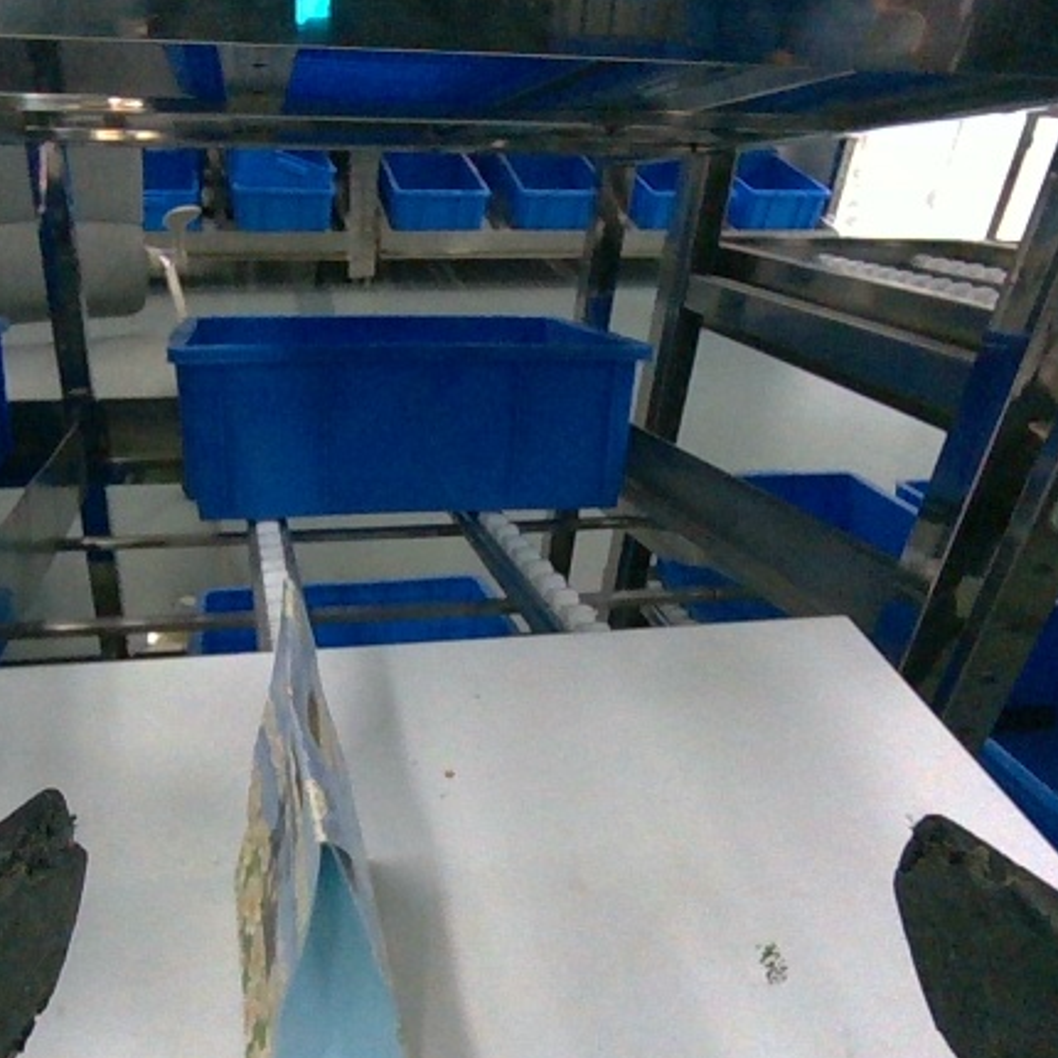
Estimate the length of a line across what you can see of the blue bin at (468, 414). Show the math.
Physical size ≈ 44.1 cm
Endpoints: (184, 418), (629, 412)
Apparent size = √((629 − 184)² + (418 − 412)²) = 445 px
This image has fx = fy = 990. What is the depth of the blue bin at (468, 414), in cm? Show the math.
Distance = focal length × physical size / apparent size = 990 × 44.1 / 445 = 98.1 cm
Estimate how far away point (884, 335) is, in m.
0.840
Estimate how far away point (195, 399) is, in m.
0.927
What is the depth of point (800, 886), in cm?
44.5
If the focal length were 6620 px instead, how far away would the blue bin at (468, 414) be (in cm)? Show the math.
Distance = focal length × physical size / apparent size = 6620 × 44.1 / 445 = 656.0 cm
